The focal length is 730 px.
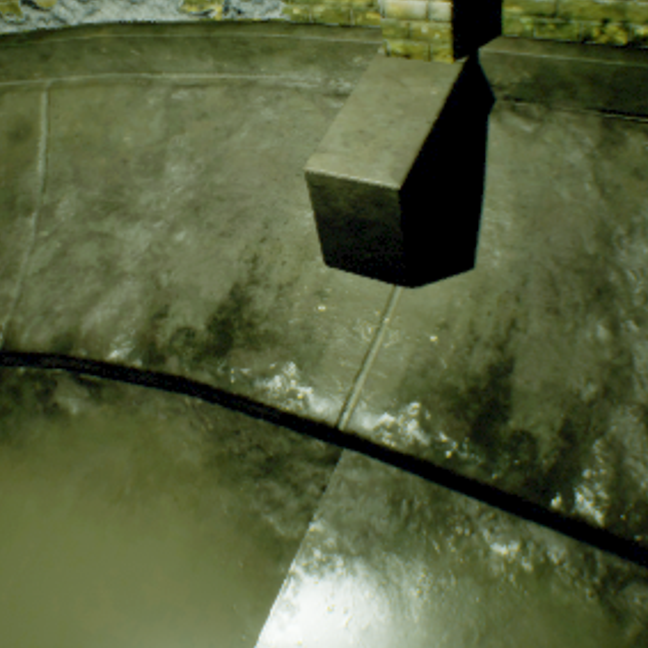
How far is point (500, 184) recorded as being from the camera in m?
2.83

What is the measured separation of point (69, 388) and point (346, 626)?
1.38 meters

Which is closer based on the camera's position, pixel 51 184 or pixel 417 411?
pixel 417 411

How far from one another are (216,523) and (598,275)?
5.07ft

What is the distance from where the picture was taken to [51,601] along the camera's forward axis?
250 cm

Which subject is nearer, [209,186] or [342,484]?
[342,484]

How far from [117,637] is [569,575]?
1360 millimetres

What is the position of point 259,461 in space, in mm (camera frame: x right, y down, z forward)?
(-244, 459, 2693)

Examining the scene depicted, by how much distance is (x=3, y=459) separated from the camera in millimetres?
2815

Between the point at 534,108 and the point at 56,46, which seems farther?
the point at 56,46

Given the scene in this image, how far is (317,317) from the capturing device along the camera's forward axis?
2831 mm

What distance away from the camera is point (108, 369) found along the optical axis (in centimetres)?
292

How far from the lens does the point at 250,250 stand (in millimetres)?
3020

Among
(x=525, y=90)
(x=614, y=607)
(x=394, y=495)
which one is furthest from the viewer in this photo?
(x=525, y=90)

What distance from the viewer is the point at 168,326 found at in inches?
115

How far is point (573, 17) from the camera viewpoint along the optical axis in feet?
8.56

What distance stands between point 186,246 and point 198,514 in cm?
109

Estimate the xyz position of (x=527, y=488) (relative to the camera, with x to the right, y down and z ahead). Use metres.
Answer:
(0.58, 0.46, 2.41)

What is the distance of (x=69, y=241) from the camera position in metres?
3.21

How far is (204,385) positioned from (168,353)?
0.68 ft

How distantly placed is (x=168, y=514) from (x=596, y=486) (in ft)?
4.44

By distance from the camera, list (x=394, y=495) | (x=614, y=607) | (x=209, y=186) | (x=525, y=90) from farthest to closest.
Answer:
(x=209, y=186), (x=525, y=90), (x=394, y=495), (x=614, y=607)

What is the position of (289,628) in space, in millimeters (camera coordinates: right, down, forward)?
(-126, 877, 2385)
